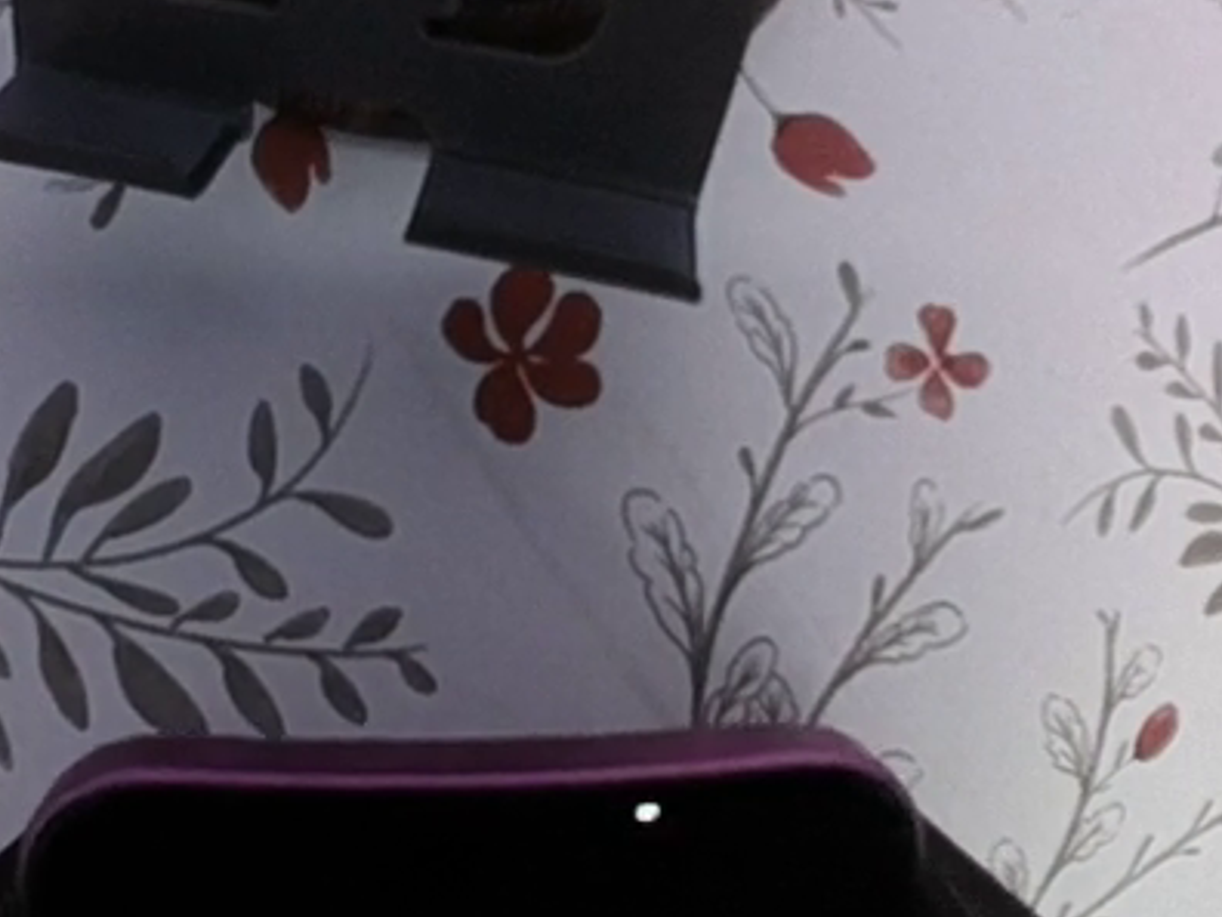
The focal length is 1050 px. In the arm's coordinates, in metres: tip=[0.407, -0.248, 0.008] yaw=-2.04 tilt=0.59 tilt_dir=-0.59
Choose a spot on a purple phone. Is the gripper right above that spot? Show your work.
Purple phone: at (668, 909)
Spot straight below the gripper: (481, 869)
Offset right in the image ≈ 0.015 m
Offset up in the image ≈ 0.002 m
Image right, in the arm's axes = (cos(yaw), sin(yaw)) = (cos(-2.04), sin(-2.04)) = (-0.452, -0.892)
Image up, in the arm's axes = (-sin(yaw), cos(yaw)) = (0.892, -0.452)
Move = offset right · image right + offset up · image up = 0.015 · (-0.452, -0.892) + 0.002 · (0.892, -0.452) = (-0.005, -0.014) m
Target = tip + move = (0.407, -0.248) + (-0.005, -0.014) = (0.402, -0.262) m
Length of the move = √((-0.005)² + (-0.014)²) = 0.015 m
Lined up (within 0.02 m)? 0.015 < 0.02, so yes
